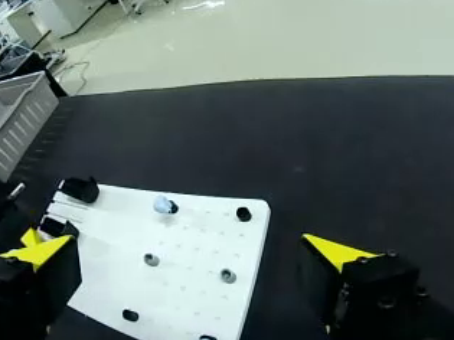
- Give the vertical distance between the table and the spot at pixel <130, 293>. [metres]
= 0.000
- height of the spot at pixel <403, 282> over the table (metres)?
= 0.173
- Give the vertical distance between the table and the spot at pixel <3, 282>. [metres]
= 0.214
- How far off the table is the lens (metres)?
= 0.260
